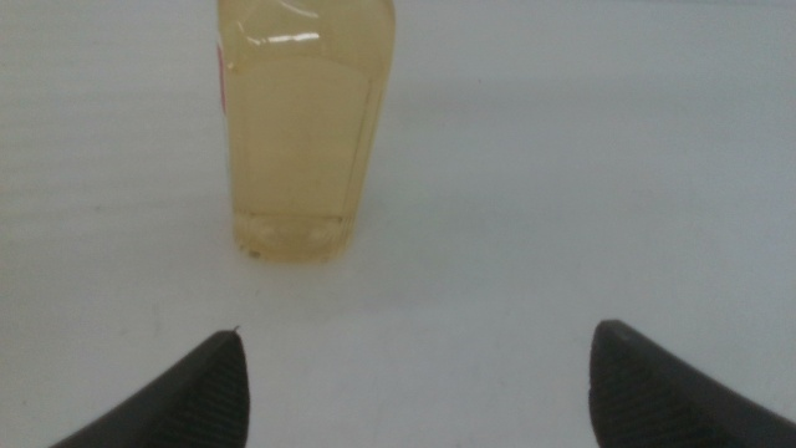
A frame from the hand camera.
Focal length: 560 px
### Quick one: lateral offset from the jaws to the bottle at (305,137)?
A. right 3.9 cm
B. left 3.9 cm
B.

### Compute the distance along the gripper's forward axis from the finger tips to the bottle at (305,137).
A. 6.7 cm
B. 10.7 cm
B.

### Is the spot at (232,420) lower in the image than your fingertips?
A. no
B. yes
B.

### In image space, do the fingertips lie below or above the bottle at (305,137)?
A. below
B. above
A.

